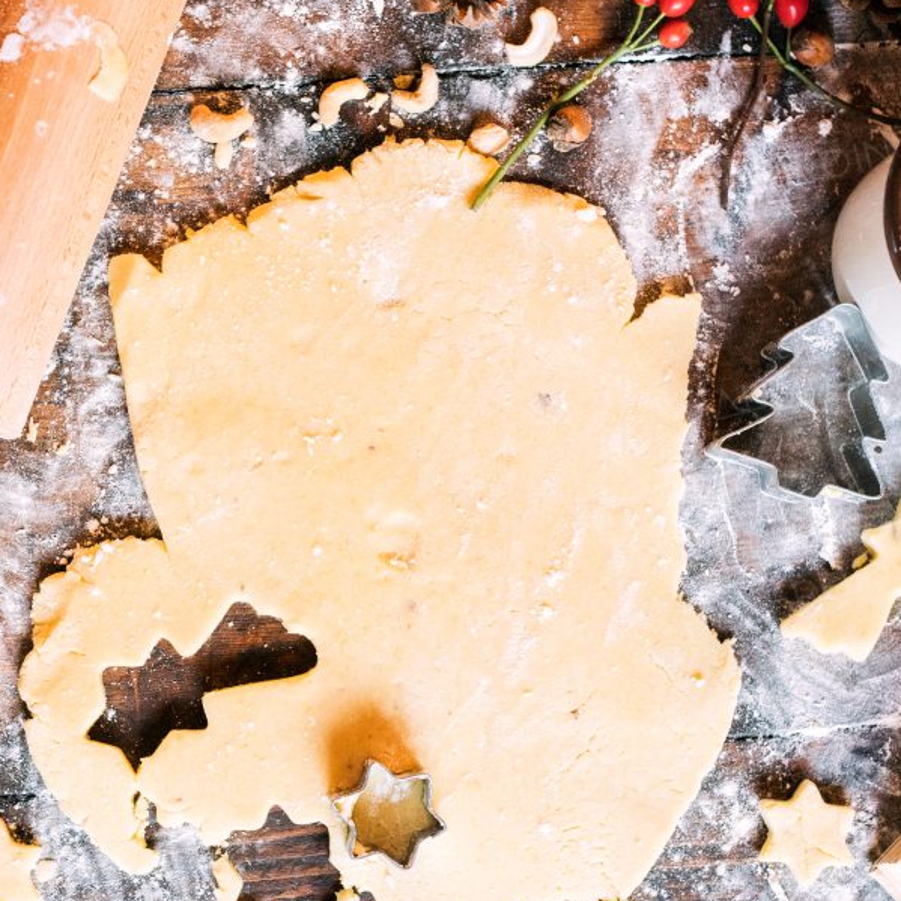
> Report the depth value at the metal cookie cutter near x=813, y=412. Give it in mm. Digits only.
381
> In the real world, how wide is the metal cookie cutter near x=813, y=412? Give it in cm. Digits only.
4.5
